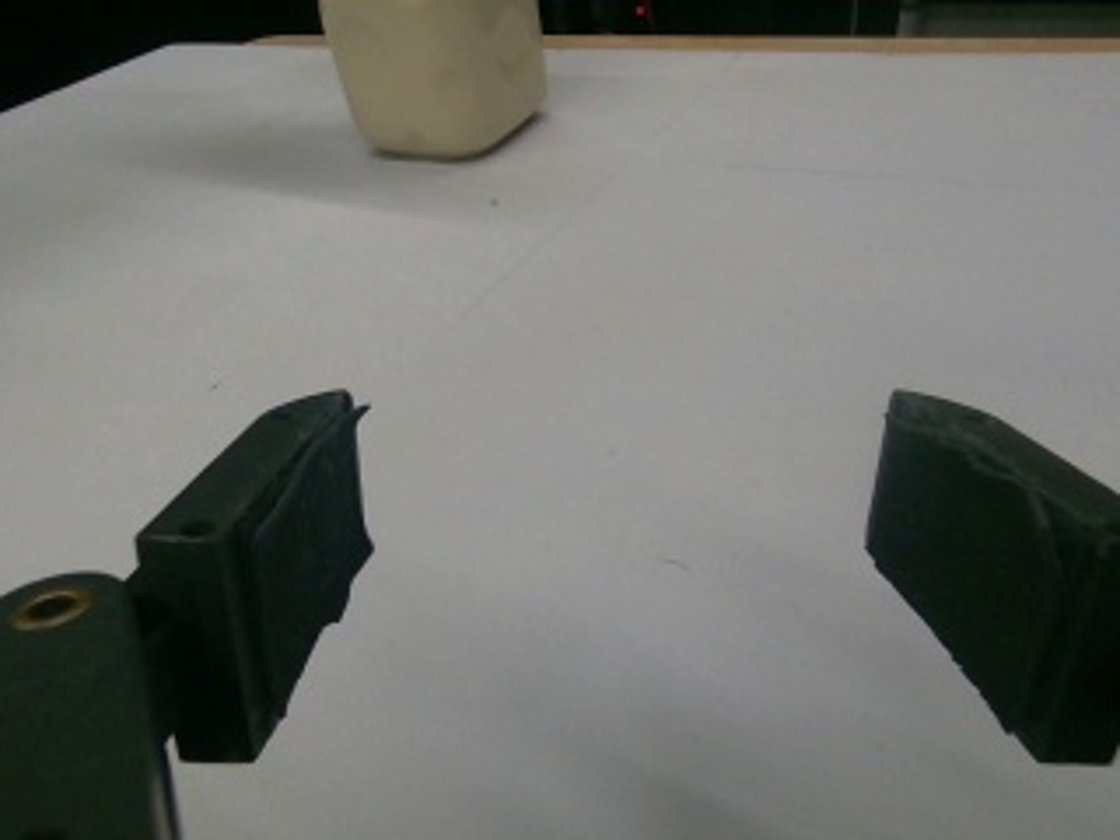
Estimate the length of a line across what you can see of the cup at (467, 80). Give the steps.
True span ≈ 9.6 cm
Opposite edges: (341, 80), (544, 80)
Span in the image = 544 - 341 = 203 px
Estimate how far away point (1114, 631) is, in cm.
7.1
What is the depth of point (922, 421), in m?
0.092
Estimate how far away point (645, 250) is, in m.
0.268
